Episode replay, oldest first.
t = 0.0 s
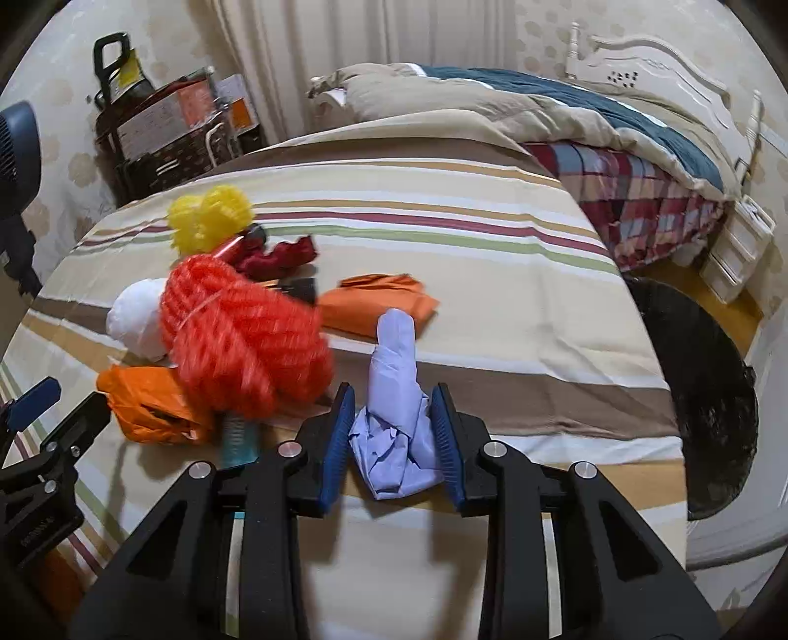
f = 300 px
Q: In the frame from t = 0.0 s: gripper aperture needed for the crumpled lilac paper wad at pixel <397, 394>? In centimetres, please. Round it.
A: 3 cm
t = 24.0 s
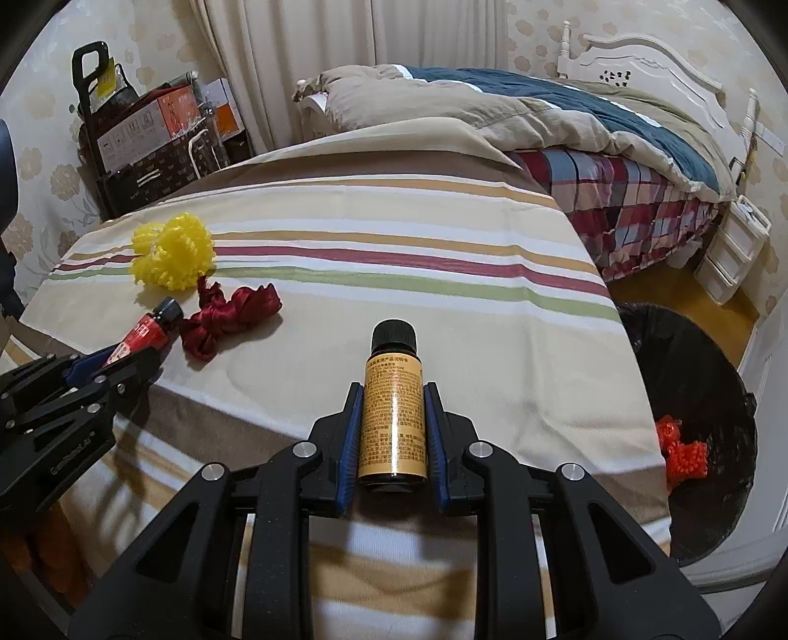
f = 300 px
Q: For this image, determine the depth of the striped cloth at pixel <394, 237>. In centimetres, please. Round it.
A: 20 cm
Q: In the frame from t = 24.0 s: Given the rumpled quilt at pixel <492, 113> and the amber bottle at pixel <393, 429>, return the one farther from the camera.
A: the rumpled quilt
